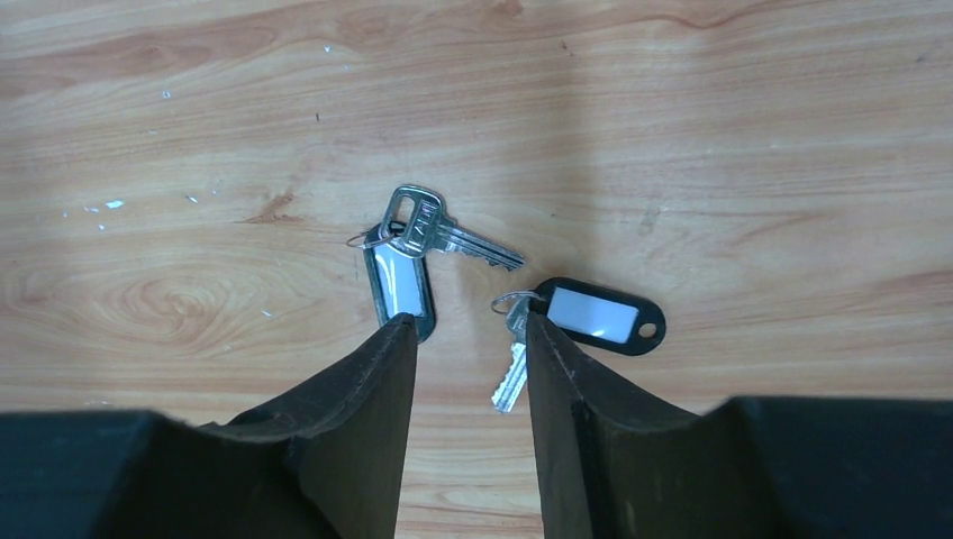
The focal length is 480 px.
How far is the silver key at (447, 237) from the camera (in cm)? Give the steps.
Real size: about 5.1 cm
Opposite edges: (388, 207), (512, 270)
Size in the image = sqrt((512 - 388)^2 + (270 - 207)^2) = 139 px
Distance = focal length * real size / size in the image = 480 * 5.1 / 139 = 17.6 cm
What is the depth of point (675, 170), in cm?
15.6
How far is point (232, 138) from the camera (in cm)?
18.2
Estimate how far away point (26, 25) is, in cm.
18.6
